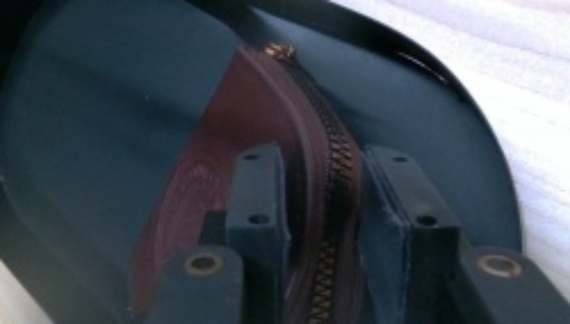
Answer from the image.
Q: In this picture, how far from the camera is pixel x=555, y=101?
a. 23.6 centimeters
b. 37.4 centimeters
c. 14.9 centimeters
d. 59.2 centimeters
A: c. 14.9 centimeters
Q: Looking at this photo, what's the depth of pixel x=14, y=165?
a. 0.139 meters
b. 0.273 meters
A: b. 0.273 meters
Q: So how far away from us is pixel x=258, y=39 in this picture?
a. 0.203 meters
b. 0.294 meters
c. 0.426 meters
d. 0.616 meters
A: a. 0.203 meters
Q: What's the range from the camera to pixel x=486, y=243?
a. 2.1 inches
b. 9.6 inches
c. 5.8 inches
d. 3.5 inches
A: c. 5.8 inches
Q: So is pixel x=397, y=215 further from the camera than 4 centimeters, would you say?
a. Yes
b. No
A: a. Yes
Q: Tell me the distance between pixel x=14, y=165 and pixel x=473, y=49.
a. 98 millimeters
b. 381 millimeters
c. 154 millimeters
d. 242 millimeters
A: d. 242 millimeters
